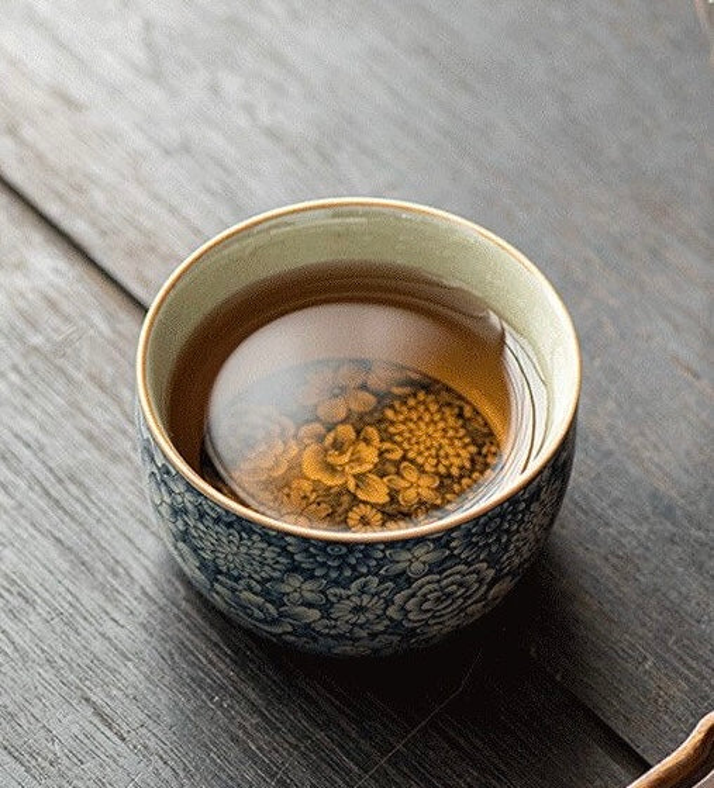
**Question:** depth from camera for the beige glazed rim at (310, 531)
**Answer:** 0.369m

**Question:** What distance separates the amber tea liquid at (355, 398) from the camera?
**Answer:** 0.419m

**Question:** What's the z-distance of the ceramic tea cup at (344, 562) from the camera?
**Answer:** 0.371m

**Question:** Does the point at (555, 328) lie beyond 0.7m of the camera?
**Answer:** no

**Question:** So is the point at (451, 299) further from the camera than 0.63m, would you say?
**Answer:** no

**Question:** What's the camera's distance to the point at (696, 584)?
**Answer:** 0.421m

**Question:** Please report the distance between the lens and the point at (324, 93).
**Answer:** 0.497m

